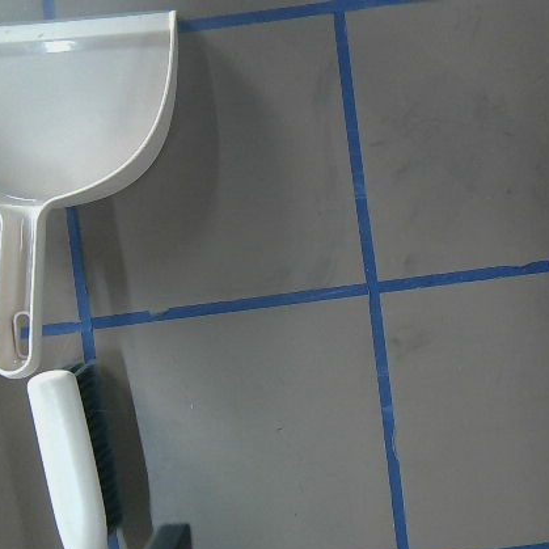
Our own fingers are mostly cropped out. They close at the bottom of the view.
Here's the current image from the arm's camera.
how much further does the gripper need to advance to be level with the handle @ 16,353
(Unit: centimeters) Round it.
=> 30 cm
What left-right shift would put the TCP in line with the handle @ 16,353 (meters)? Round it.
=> 0.25 m to the left
